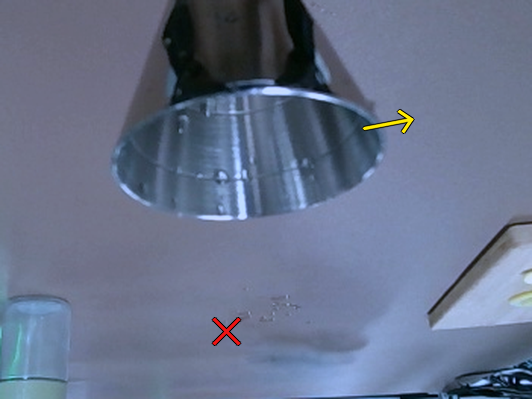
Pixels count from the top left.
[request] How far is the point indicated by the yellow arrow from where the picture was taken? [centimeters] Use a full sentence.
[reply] The z-distance from the camera to the point indicated by the yellow arrow is 33.0 cm.
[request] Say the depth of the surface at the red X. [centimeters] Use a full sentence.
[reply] Looking through the camera, the surface at the red X is about 82.6 cm away.
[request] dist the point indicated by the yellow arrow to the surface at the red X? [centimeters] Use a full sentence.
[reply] The distance of the point indicated by the yellow arrow from the surface at the red X is about 56.2 cm.
